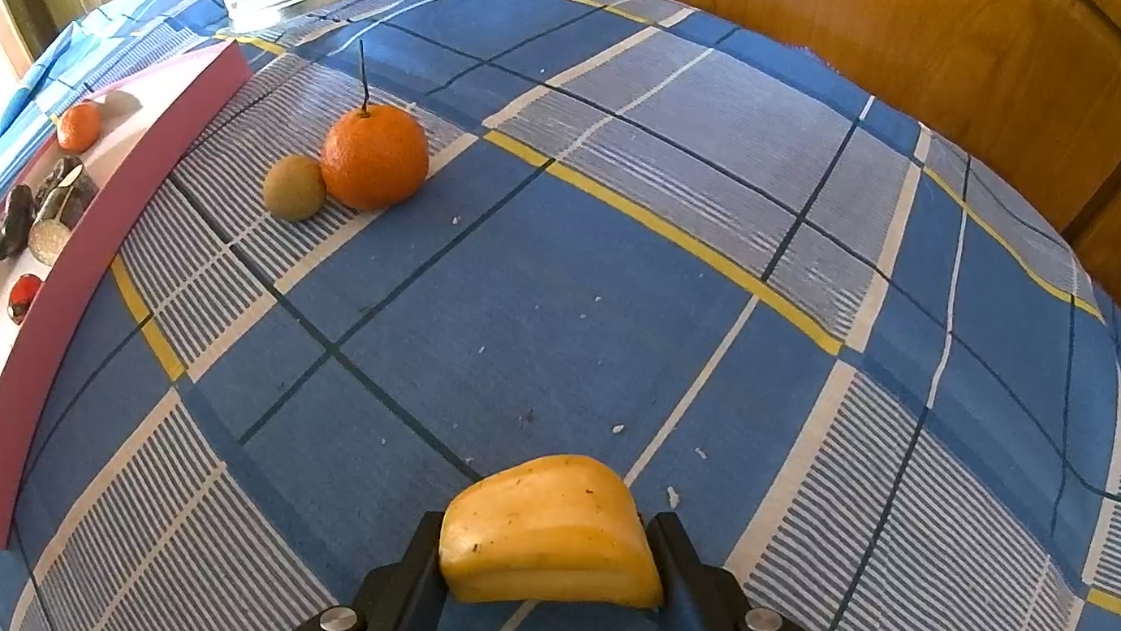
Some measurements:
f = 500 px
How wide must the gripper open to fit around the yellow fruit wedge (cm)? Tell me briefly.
For the yellow fruit wedge, the width is 4.2 centimetres.
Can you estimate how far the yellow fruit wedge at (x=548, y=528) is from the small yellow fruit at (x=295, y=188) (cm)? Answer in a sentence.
Between the small yellow fruit at (x=295, y=188) and the yellow fruit wedge at (x=548, y=528), the distance is 15.0 centimetres.
